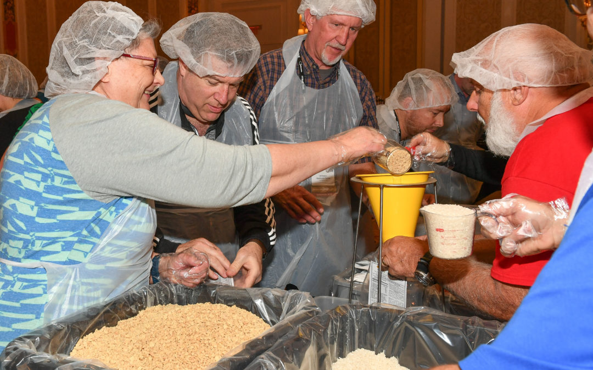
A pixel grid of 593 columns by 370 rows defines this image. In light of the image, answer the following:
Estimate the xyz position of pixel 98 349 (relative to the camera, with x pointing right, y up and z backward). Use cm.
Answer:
(-42, -35, -107)

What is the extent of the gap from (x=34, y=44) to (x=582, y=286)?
6.92 meters

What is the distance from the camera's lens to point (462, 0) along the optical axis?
4.70 m

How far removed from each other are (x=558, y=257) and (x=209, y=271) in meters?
1.07

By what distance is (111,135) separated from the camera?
1.00m

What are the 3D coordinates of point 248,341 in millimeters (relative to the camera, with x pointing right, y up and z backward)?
(-95, -310, -988)

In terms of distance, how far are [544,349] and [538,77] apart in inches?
36.5

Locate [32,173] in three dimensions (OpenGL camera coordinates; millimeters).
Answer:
(-559, 24, -1062)

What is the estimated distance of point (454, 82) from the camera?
319 centimetres

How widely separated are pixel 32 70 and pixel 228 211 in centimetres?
535

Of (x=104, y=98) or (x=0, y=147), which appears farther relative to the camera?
(x=0, y=147)

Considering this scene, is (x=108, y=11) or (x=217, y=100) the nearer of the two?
(x=108, y=11)

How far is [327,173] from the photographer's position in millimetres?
2238

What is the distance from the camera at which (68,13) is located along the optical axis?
20.2 feet

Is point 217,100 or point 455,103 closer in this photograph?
point 217,100

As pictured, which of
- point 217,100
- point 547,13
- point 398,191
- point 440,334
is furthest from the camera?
point 547,13

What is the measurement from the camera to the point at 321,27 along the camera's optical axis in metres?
2.18

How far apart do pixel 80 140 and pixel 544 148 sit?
1.00 metres

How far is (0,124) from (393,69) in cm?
376

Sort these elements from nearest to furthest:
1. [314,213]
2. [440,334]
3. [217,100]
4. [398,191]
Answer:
[440,334], [398,191], [217,100], [314,213]

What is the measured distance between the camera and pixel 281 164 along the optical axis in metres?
1.14

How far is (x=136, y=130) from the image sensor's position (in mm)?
1004

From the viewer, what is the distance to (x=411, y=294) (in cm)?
163
